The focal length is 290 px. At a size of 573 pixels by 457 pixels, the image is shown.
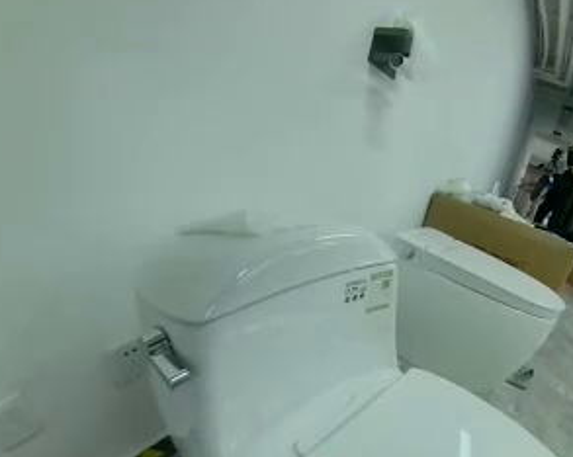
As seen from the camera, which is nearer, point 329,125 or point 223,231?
point 223,231

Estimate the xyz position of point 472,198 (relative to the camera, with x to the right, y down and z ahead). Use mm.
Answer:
(1008, -218, 1473)

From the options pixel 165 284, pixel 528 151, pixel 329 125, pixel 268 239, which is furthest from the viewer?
pixel 528 151

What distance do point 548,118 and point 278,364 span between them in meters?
6.02

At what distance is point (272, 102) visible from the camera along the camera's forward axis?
2.157 feet

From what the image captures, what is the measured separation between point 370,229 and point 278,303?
2.907ft

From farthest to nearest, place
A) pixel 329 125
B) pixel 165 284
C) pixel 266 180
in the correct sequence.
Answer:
1. pixel 329 125
2. pixel 266 180
3. pixel 165 284

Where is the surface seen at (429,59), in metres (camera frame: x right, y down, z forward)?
(0.371, -0.500, 0.764)

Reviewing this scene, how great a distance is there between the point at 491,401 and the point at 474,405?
2.800 ft

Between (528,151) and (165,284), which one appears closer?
(165,284)

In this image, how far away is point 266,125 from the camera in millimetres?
663

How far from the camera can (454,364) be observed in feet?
3.10

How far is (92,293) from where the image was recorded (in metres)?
0.47

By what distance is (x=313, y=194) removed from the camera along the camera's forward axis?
2.759 ft

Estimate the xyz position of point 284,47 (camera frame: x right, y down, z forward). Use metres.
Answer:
(-0.015, -0.391, 0.634)

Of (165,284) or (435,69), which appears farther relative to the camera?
(435,69)

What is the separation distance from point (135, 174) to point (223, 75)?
240 millimetres

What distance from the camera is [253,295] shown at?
301 mm

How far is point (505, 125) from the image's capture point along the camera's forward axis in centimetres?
261.3

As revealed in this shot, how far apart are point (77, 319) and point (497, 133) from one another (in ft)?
10.59

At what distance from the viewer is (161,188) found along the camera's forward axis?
535 millimetres

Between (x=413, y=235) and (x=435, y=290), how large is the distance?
0.871 ft

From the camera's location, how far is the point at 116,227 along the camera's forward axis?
0.49m
